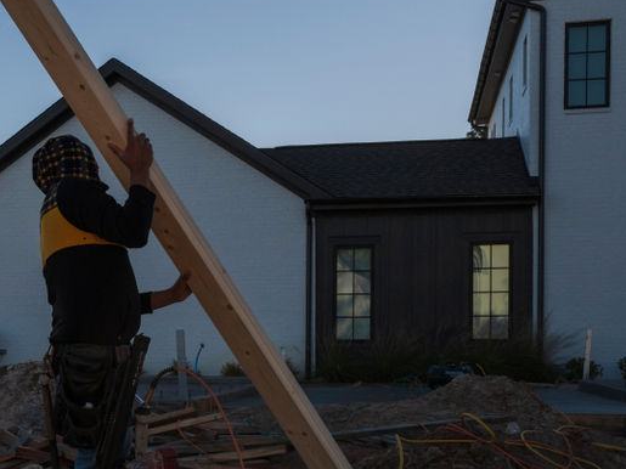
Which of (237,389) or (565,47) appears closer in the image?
(237,389)

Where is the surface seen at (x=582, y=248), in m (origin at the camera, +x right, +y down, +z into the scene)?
(4.92, 0.27, 14.40)

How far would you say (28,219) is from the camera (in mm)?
15103

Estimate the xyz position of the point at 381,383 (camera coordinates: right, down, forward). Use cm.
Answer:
(117, 259, 1321)

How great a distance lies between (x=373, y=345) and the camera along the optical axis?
46.1ft

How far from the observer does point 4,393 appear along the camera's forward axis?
23.0 ft

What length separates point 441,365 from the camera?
11874 mm

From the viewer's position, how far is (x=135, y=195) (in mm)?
2875

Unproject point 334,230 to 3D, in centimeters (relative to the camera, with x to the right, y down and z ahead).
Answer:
(41, -8, 1479)

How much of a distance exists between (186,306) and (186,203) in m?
2.04

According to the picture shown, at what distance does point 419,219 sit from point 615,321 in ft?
12.9

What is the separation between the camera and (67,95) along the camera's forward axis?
2938mm

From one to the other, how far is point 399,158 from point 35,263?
311 inches

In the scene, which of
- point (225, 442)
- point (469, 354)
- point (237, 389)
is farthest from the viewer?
point (469, 354)

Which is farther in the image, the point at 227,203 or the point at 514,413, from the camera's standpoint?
the point at 227,203

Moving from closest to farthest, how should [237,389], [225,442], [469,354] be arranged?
[225,442]
[237,389]
[469,354]

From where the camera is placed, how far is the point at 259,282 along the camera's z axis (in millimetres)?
14727

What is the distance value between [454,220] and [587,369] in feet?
11.6

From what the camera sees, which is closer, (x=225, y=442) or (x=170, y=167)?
(x=225, y=442)

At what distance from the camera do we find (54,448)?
10.3ft

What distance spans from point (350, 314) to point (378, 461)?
8.98 meters

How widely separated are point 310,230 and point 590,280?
5.20 meters

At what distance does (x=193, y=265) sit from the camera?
3.21 meters
